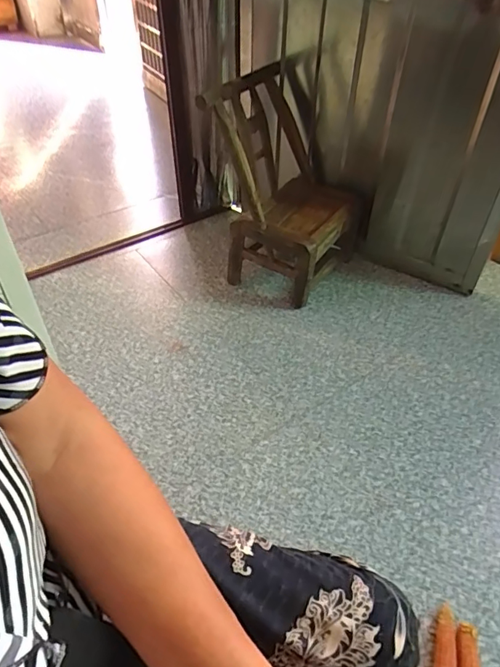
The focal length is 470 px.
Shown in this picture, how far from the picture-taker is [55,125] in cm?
202.8

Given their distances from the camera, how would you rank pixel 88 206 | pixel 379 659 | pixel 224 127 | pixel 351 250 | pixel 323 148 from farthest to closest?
pixel 88 206, pixel 351 250, pixel 323 148, pixel 224 127, pixel 379 659

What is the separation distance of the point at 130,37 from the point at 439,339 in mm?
2043

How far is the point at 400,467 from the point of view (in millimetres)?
970

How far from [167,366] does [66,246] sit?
0.597 metres

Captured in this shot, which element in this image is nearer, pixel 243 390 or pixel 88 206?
pixel 243 390

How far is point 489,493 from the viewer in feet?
3.090

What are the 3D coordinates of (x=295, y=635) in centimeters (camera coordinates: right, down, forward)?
(3.6, 24.1, 37.7)

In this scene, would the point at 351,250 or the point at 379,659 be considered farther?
the point at 351,250

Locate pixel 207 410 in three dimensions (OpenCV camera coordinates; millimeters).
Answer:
(-95, 170, 1049)

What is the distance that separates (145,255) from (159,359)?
1.458 ft

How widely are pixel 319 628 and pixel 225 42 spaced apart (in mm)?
1255

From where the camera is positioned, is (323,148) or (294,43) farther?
(323,148)

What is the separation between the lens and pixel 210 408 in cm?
105.1

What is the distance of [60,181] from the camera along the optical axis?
1.752m

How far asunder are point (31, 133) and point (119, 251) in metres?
1.021

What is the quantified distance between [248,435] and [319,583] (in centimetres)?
61.1

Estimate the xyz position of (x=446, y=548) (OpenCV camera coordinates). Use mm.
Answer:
(355, 390, 857)

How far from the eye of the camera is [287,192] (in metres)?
1.472

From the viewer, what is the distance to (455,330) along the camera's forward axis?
1278 millimetres

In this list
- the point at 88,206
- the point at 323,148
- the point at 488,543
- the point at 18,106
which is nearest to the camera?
the point at 488,543

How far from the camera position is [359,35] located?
0.930 meters

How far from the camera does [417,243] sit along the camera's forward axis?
52.54 inches
